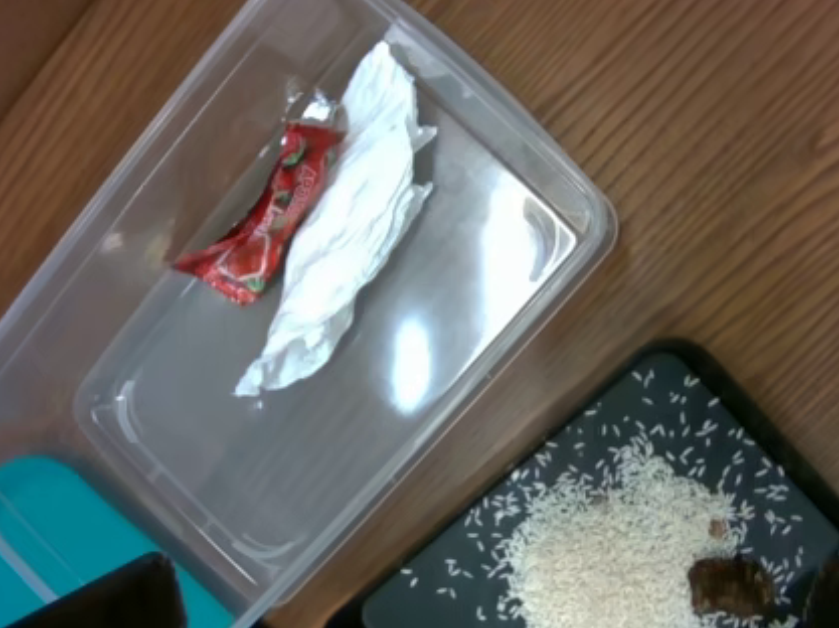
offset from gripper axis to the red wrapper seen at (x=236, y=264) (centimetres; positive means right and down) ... -14.8, 3.8
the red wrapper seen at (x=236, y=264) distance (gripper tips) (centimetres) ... 32.5
